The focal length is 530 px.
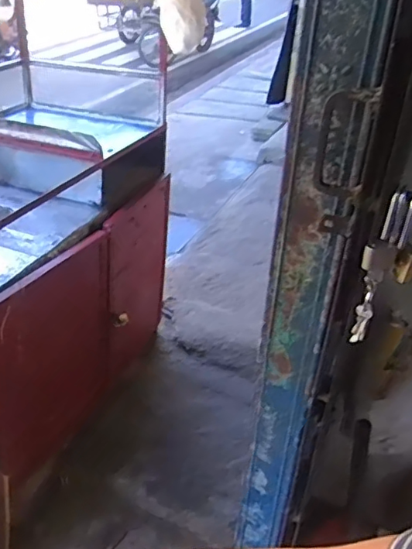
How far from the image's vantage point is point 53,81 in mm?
1899

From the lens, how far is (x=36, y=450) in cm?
152.9

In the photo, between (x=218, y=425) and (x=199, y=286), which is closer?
(x=218, y=425)

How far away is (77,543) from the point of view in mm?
1615

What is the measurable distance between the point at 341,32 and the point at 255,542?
1.082 metres

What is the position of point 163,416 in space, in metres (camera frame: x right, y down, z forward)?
(-0.150, 0.465, 1.756)

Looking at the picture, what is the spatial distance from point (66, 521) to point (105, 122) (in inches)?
53.34

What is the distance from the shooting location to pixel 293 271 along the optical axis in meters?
0.823

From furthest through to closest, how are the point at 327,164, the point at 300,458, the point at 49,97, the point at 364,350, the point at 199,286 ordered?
the point at 199,286 > the point at 49,97 > the point at 364,350 > the point at 300,458 > the point at 327,164

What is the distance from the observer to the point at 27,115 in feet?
6.290

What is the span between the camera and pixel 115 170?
1871 mm

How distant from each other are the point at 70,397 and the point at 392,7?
137.7cm

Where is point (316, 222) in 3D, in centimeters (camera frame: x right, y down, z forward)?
(14.3, -7.1, 76.1)

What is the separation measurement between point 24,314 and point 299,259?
1.006 meters

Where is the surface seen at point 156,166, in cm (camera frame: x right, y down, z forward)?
(-18.3, -38.6, 188.8)

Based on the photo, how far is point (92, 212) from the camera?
4.971 ft

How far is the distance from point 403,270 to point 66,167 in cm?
112.3

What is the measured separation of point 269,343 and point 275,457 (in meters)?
0.278

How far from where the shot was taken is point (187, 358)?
2.127m

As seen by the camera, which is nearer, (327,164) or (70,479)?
(327,164)

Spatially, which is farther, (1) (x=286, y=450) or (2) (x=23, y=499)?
(2) (x=23, y=499)

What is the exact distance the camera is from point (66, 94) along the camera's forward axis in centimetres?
190.4

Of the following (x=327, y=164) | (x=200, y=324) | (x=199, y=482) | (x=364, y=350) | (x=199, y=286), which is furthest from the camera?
(x=199, y=286)
